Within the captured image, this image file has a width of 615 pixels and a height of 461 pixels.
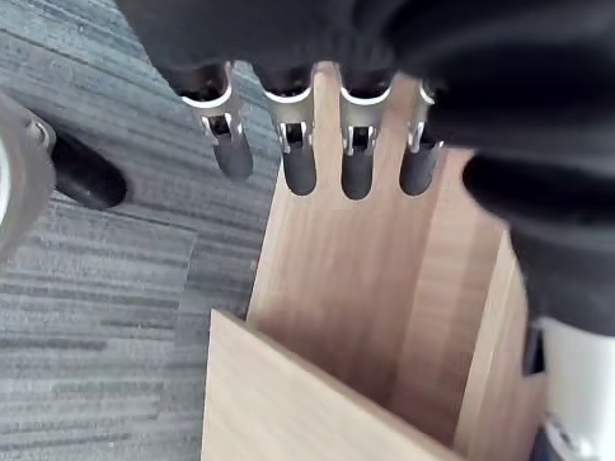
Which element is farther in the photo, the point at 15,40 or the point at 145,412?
the point at 145,412

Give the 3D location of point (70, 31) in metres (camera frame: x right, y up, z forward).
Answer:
(-0.298, 0.251, 0.539)

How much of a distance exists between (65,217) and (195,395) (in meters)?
0.341

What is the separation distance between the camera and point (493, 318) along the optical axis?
316mm

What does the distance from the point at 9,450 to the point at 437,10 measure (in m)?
0.708

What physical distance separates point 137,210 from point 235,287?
0.197m

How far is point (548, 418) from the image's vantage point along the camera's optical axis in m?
0.066

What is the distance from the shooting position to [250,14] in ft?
0.205

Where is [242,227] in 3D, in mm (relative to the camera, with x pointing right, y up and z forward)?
(-111, 3, 676)

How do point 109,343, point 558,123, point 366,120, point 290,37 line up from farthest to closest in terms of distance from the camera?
point 109,343, point 366,120, point 290,37, point 558,123

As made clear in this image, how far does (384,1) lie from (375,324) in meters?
0.746

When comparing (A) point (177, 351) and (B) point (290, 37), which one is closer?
(B) point (290, 37)

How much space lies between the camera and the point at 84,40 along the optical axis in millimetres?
548

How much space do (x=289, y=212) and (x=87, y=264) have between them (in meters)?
0.296

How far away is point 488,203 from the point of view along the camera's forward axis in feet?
0.183

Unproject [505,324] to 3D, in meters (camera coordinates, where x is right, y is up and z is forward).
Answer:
(0.168, -0.080, 0.308)

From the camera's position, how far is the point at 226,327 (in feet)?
1.991

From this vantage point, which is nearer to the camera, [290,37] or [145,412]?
[290,37]

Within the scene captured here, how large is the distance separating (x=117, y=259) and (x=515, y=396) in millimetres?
539

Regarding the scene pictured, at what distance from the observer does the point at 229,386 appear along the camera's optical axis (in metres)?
0.588

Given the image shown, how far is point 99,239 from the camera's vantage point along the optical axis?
0.570 metres

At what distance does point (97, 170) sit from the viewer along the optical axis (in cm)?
54.0

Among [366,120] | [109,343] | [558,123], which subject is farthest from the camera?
[109,343]
